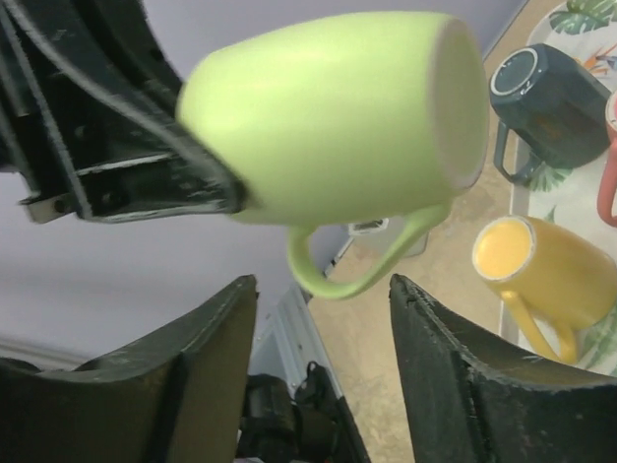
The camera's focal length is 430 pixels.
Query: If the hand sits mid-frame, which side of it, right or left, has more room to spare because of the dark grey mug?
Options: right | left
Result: left
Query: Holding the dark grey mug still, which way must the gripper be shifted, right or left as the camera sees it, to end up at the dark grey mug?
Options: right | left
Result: right
